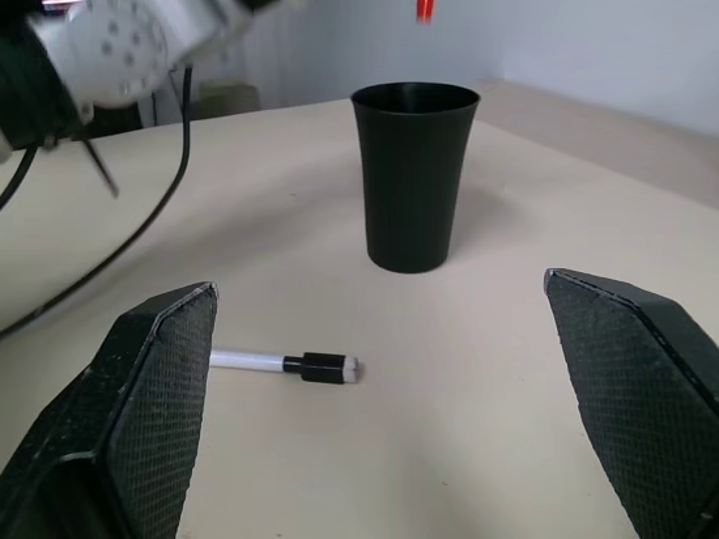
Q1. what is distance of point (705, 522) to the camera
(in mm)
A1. 63

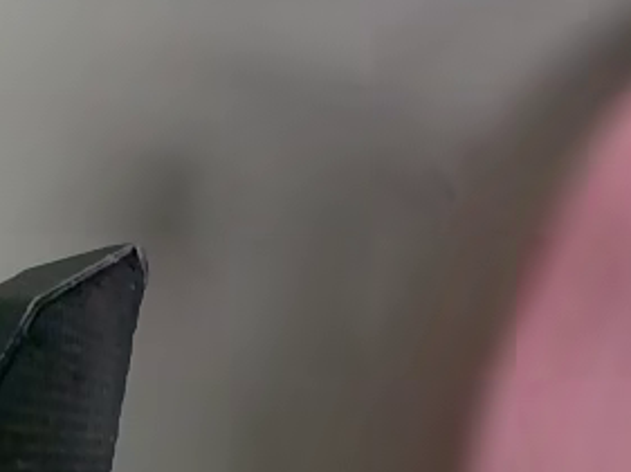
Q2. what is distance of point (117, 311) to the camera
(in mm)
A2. 96

